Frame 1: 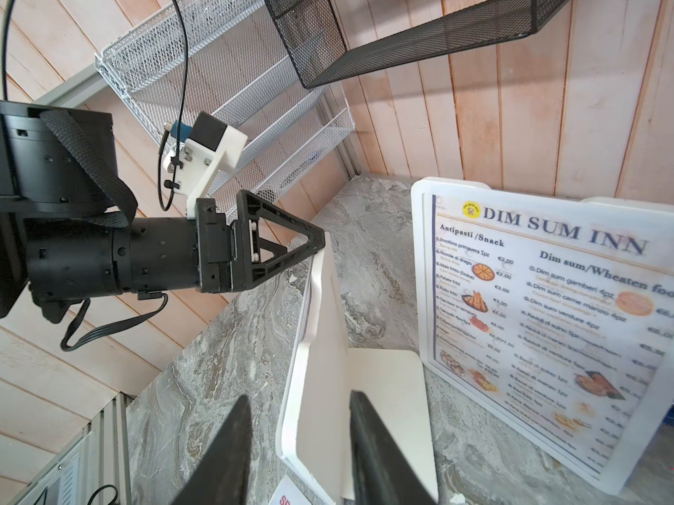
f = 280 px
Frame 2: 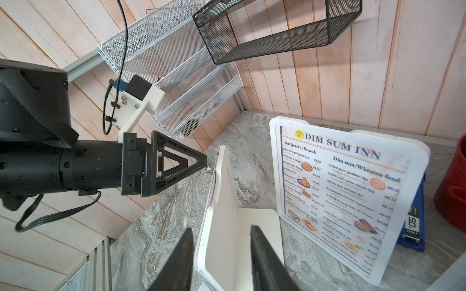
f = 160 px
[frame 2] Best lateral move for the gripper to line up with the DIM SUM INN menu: right.
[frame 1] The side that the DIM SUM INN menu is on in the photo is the right.
